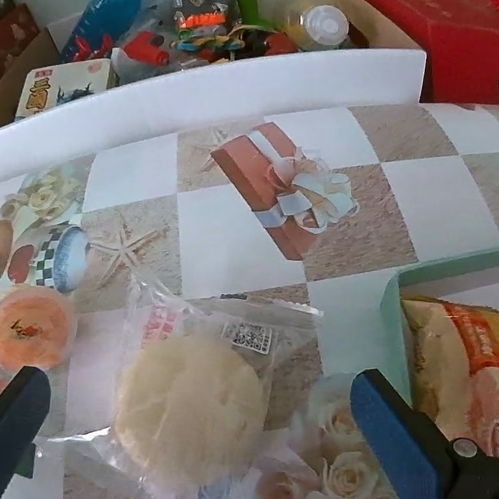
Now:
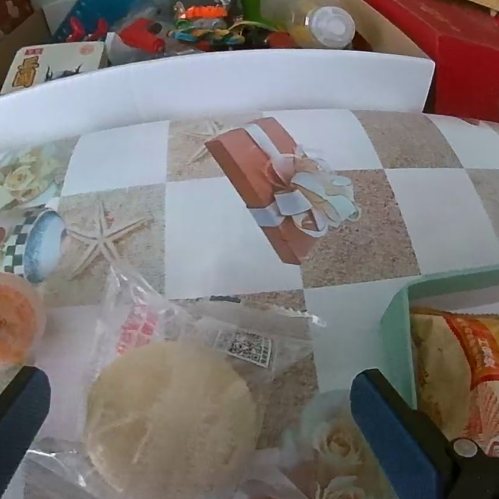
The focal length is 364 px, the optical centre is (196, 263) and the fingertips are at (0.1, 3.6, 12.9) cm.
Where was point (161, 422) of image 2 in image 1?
[178, 406]
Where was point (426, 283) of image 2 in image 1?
[421, 270]
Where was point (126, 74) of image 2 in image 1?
[133, 92]
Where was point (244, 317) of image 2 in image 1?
[250, 311]
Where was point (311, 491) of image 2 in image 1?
[319, 467]
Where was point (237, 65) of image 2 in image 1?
[237, 74]
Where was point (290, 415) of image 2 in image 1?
[297, 397]
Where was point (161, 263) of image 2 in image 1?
[177, 267]
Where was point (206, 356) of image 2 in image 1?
[216, 347]
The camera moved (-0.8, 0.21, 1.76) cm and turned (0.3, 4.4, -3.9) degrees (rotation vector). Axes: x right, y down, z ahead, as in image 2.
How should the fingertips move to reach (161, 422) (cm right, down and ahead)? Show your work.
In image 1: (178, 406)
Lens distortion: large, but it has little effect on this depth
With the camera's turn undone = (178, 406) rotated by (-0.3, -4.4, 3.9) degrees = (140, 407)
Parallax in x = 140 - 161 = -21 px
Pixels from centre = 140 - 196 = -56 px
Depth = (focal length · move right - pixels from centre · move ahead) / parallax = (364 · (-0.8) - (-56) · 1.76) / (-21) = (-291.2 - (-98.56)) / (-21) = -192.64 / (-21) = 9.2 cm
Right of the camera ≈ -0.9 cm
Down from the camera ≈ 4.3 cm
Offset = (right, down, depth) - fingertips = (-0.9, 4.3, 9.2) - (0.1, 3.6, 12.9) = (-1.0, 0.7, -3.7) cm
Between the fingers? maybe
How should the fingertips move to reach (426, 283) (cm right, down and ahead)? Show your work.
In image 1: (421, 270)
Lens distortion: too large to triangulate
Estimated depth ≈ 11.6 cm
Right of the camera ≈ 8.6 cm
Down from the camera ≈ 0.7 cm
Offset = (right, down, depth) - fingertips = (8.6, 0.7, 11.6) - (0.1, 3.6, 12.9) = (8.5, -2.9, -1.3) cm
Between the fingers? no
